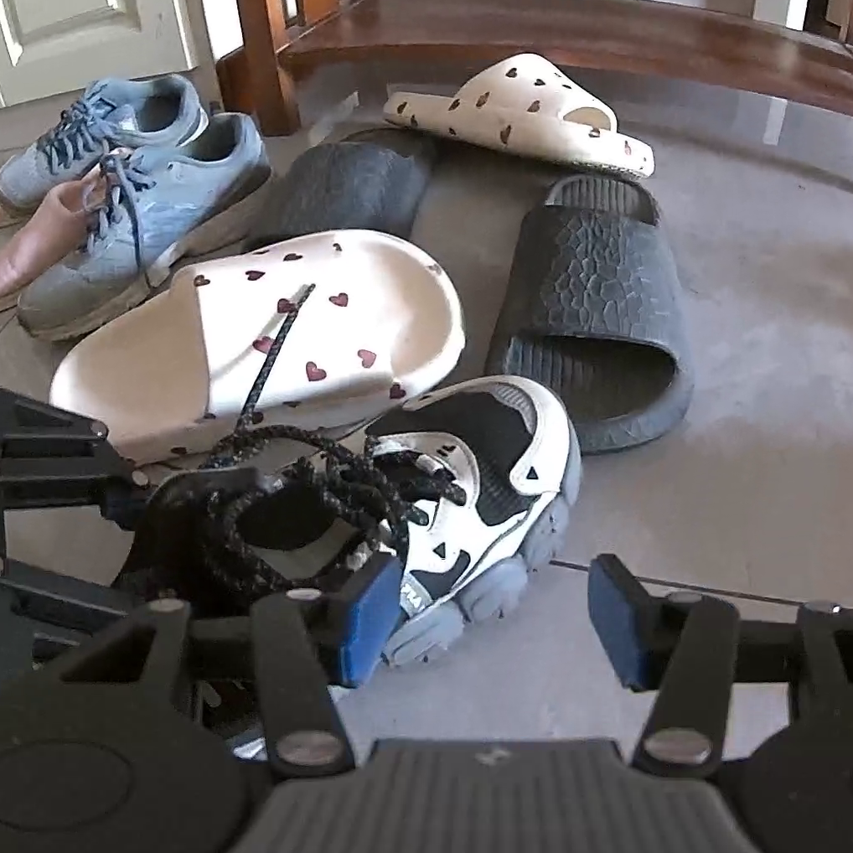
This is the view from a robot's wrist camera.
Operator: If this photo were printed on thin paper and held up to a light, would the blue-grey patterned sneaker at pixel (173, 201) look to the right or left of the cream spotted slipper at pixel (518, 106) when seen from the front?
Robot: left
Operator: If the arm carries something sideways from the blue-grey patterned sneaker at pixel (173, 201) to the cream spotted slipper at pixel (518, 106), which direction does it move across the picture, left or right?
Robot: right
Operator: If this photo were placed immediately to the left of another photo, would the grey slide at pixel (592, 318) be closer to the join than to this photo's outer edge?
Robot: yes
